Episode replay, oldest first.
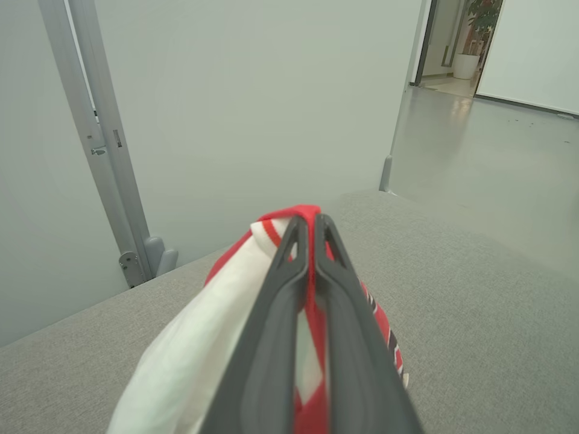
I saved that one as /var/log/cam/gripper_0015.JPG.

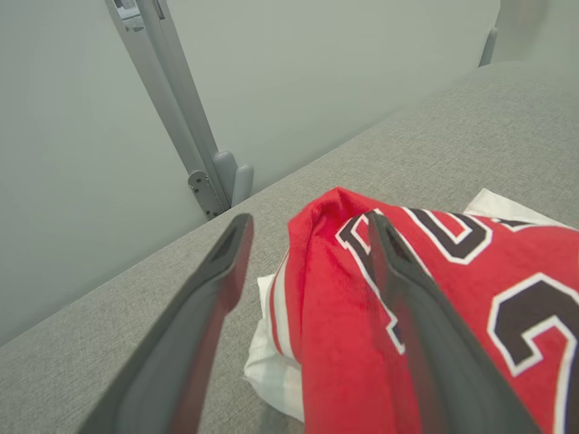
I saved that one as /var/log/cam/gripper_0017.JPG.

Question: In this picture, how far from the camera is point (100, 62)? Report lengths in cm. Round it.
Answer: Somewhere near 36 centimetres.

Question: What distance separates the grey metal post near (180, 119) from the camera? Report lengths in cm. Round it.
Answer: Its depth is about 46 centimetres.

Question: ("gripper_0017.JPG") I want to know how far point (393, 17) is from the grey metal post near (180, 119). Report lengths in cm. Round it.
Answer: Roughly 48 centimetres.

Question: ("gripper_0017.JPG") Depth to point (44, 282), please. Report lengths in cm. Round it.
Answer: Maybe 47 centimetres.

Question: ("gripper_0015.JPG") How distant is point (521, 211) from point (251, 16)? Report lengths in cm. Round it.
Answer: Somewhere around 139 centimetres.

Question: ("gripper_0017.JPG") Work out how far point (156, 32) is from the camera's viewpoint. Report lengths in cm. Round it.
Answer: 38 centimetres, roughly.

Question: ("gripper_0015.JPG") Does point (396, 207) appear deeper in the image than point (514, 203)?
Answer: No

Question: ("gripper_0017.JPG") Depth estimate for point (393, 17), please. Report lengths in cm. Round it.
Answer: Looks like 58 centimetres.

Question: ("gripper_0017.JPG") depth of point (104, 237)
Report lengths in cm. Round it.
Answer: 49 centimetres from the camera.

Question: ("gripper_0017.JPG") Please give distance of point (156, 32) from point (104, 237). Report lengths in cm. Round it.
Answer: Somewhere around 33 centimetres.

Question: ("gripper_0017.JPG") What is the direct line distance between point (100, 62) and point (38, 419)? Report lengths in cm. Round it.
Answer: 38 centimetres or so.

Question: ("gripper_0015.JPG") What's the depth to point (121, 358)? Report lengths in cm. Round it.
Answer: Point (121, 358) sits about 32 centimetres away.

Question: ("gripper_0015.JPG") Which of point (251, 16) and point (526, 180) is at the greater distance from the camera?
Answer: Point (526, 180) lies farther out.

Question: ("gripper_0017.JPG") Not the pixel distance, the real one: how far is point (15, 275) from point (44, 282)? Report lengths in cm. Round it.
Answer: Roughly 4 centimetres.

